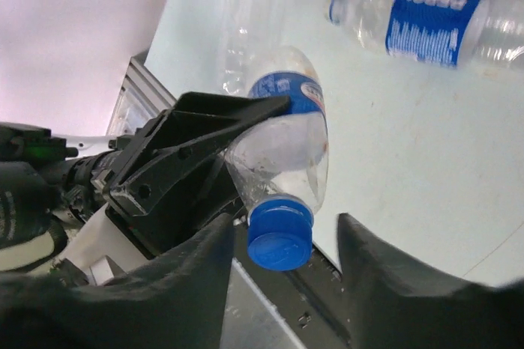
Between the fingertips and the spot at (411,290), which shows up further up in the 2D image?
The fingertips are further up in the 2D image.
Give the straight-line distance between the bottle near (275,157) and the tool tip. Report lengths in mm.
35mm in a straight line.
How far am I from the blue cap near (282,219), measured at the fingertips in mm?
Roughly 10mm.
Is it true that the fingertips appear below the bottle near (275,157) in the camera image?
Yes.
